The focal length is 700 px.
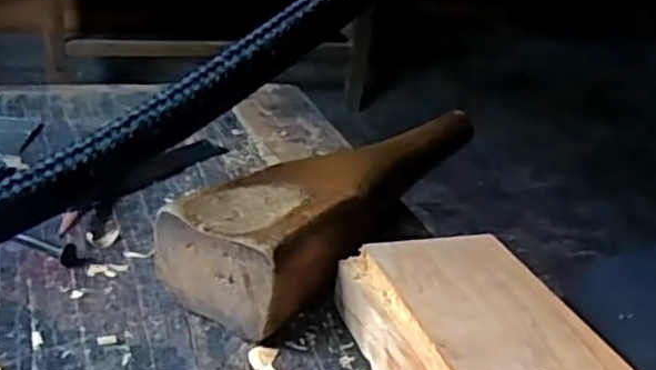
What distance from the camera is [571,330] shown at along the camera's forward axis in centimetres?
27.8

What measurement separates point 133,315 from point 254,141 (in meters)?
0.201

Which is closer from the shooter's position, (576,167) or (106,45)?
(106,45)

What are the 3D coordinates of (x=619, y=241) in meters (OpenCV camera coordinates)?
(0.609, 0.118, 1.461)

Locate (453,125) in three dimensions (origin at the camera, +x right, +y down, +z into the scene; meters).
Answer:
(0.085, -0.041, 0.476)

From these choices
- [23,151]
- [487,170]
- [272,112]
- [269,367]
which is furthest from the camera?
[487,170]

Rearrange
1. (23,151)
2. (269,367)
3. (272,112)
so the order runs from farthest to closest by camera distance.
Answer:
1. (272,112)
2. (23,151)
3. (269,367)

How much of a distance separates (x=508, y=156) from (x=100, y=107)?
1427 millimetres

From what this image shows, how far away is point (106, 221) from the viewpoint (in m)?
0.372

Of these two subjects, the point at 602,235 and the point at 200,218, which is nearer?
the point at 200,218

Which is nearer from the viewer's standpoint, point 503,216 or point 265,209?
point 265,209

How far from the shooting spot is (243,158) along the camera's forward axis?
46.0cm

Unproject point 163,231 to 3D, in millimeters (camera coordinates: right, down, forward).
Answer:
(-71, 20, 300)

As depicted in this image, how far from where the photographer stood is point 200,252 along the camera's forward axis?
0.293 meters

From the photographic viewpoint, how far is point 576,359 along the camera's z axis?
0.262 meters

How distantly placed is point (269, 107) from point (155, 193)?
16.5cm

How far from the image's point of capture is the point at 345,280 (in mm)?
311

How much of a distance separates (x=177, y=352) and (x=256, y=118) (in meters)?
0.266

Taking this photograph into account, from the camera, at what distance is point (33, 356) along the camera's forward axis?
27.5cm

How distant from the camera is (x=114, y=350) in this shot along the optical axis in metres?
0.283

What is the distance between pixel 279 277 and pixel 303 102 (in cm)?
30.4

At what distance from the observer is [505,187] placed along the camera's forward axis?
1647 millimetres

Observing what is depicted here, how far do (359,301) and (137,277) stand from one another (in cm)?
10.9
